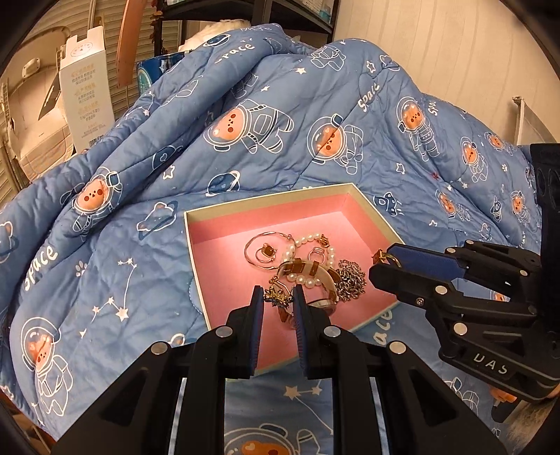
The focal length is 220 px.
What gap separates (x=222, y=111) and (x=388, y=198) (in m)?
0.31

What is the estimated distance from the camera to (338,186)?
0.24 meters

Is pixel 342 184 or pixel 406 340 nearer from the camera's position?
pixel 406 340

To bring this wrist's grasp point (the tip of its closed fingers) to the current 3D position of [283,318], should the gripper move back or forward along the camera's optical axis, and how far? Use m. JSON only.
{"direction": "forward", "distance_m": 0.037}

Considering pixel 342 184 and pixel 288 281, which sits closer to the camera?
pixel 288 281

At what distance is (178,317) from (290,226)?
6.25 inches

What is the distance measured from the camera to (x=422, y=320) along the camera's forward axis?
18.9cm

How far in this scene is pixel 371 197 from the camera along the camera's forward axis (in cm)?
31.7

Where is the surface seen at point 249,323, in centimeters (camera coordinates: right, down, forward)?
(-1.3, 3.8, 8.6)

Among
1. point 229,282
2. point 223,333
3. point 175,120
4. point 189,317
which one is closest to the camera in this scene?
point 223,333

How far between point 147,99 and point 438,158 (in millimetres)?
562

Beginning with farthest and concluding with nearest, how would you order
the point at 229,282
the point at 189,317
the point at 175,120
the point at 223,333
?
the point at 175,120 → the point at 229,282 → the point at 189,317 → the point at 223,333

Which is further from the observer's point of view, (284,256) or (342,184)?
(342,184)

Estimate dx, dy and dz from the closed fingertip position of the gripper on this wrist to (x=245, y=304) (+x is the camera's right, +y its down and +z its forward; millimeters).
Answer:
(-30, 28, 56)

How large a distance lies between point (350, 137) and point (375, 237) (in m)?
0.16

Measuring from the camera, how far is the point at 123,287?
165mm

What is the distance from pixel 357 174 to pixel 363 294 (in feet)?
0.65

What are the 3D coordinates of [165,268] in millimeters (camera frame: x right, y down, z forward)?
(-114, 33, 191)

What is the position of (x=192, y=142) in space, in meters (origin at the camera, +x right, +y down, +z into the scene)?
(-0.122, -0.131, 0.263)

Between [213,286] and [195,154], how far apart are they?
0.553ft

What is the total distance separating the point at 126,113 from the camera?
250 millimetres

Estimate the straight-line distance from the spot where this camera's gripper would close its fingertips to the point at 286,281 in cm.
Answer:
7.1

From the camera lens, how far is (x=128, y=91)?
1.626 feet

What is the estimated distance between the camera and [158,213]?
0.24 m

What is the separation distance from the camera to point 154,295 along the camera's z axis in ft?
0.56

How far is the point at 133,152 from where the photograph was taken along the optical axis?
201mm

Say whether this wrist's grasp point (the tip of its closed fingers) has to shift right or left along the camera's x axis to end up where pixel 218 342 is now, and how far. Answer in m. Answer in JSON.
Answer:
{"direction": "left", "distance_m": 0.023}
